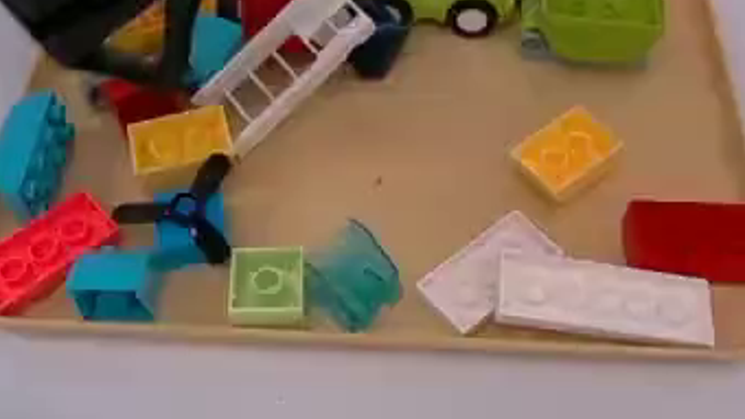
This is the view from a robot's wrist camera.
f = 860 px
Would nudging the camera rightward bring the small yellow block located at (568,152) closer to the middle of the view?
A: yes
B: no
A
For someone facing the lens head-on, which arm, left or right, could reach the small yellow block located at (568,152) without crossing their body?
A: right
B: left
B
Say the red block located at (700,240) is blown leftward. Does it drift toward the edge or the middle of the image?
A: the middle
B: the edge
A
